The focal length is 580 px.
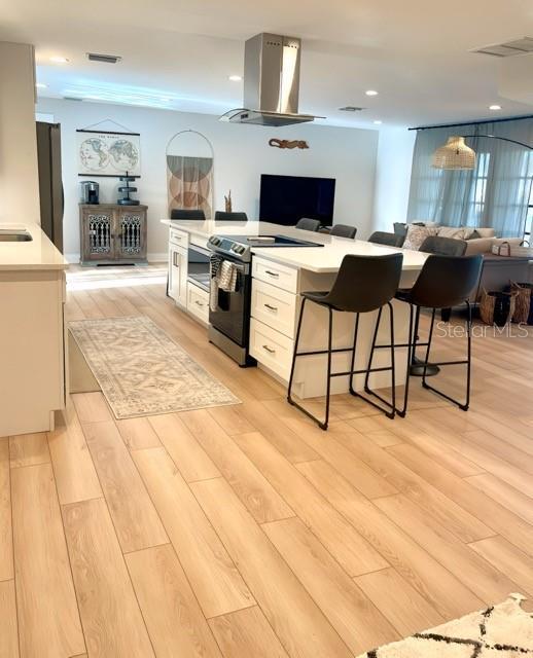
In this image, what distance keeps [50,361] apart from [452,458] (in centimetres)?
211

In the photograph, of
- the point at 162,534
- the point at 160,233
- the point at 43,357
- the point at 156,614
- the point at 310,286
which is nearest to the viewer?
the point at 156,614

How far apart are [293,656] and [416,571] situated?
62 centimetres

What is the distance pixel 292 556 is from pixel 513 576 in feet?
2.59

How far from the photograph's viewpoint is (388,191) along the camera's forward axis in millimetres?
10641

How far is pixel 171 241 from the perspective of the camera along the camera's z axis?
591 centimetres

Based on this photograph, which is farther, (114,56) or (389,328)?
(114,56)

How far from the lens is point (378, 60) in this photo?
4945 millimetres

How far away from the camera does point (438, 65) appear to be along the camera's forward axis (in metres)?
5.01

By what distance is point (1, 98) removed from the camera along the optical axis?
16.3 feet

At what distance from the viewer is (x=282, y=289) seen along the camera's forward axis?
3635mm

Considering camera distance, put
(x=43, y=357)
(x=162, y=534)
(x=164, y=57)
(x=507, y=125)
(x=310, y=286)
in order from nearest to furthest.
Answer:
(x=162, y=534) → (x=43, y=357) → (x=310, y=286) → (x=164, y=57) → (x=507, y=125)

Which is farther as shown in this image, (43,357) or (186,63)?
(186,63)

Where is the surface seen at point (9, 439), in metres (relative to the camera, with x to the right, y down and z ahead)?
(-1.29, 0.55, 2.91)

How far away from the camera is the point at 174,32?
4398 millimetres

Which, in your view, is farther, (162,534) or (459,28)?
(459,28)

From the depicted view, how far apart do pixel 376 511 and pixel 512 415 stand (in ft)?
5.18

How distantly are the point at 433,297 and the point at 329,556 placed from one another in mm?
1779

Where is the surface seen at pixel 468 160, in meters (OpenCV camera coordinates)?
(1.99, -1.66, 5.72)

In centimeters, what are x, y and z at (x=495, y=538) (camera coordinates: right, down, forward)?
(90, 83, 229)

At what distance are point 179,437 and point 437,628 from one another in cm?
164

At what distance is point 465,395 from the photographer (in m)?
3.91

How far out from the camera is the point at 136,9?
12.6 feet
